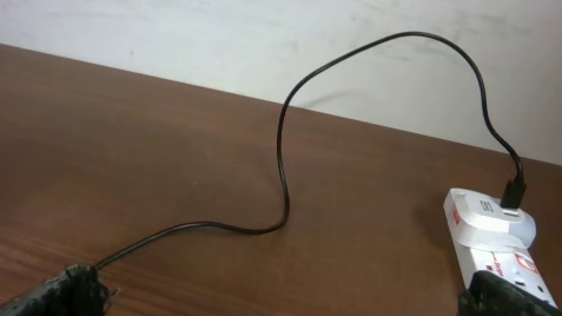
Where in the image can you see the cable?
(281, 159)

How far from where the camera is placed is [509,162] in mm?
590

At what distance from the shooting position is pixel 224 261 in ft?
1.066

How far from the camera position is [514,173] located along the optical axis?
0.555 metres

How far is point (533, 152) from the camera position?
0.610 metres

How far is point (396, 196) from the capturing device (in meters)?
0.455

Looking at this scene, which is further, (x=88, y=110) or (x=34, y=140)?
(x=88, y=110)

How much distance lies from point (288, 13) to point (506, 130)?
39.0 centimetres

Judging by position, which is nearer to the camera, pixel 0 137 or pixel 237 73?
pixel 0 137

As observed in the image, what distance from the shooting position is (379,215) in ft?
1.367

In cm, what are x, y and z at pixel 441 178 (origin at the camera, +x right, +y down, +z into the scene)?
(21.5, 2.8, 51.0)

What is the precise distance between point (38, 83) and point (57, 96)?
5.7 centimetres

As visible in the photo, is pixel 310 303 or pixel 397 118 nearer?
pixel 310 303

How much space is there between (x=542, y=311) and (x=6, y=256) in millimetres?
346

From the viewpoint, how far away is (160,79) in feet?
2.128

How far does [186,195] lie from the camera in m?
0.395

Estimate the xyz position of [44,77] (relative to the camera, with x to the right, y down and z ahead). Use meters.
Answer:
(-0.363, -0.124, 0.584)

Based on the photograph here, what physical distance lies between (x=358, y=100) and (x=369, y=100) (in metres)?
0.017
